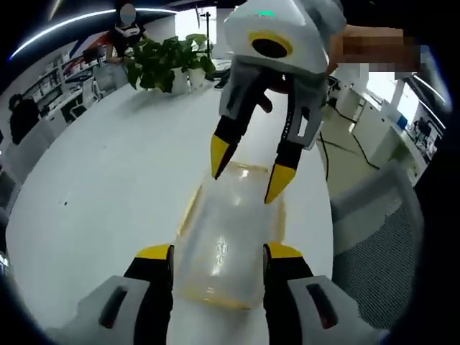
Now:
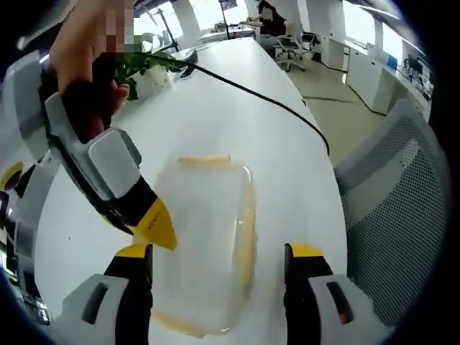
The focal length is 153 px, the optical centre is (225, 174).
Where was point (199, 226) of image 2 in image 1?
[224, 219]
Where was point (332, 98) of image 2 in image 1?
[335, 143]
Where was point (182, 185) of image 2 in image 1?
[212, 183]
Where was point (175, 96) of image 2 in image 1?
[208, 104]
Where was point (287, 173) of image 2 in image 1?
[296, 195]
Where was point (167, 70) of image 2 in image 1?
[205, 76]
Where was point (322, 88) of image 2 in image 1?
[328, 132]
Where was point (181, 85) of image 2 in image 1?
[213, 95]
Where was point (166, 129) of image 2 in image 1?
[198, 131]
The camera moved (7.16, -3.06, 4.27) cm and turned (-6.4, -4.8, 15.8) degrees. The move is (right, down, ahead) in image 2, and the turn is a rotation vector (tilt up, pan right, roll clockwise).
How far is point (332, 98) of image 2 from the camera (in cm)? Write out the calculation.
In image 1: (335, 143)
Lens distortion: too large to triangulate
Estimated depth ≈ 158.8 cm
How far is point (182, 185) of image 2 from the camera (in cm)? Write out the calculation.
In image 1: (212, 183)
Lens distortion: small
Without the rotation = (212, 183) rotated by (6.4, 4.8, -15.8) degrees = (225, 168)
Parallax in x = 225 − 182 = 43 px
Pixels from centre = 225 − 225 = 0 px
Depth = (focal length × move right − pixels from centre × move ahead) ÷ parallax = (153 × 7.16 − 0 × 4.27) ÷ 43 = (1095.48 − 0) ÷ 43 = 1095.48 ÷ 43 = 25.5 cm
